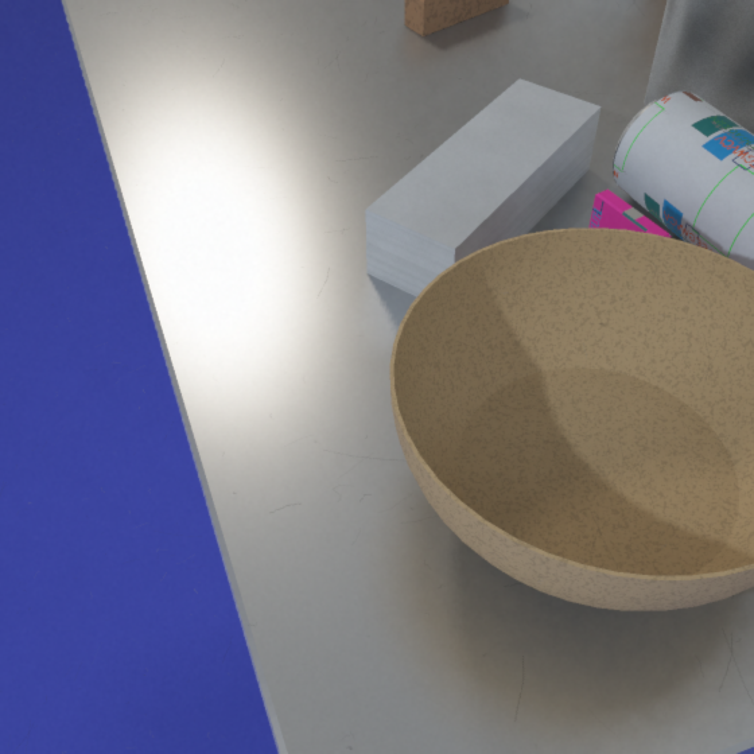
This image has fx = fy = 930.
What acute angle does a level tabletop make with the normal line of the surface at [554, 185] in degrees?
0
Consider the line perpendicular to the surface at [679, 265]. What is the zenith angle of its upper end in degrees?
82
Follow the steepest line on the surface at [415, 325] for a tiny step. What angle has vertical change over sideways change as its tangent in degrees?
84
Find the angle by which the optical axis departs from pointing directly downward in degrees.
42
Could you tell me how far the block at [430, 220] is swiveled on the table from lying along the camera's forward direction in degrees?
36
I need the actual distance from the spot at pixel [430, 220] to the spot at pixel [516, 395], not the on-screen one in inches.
3
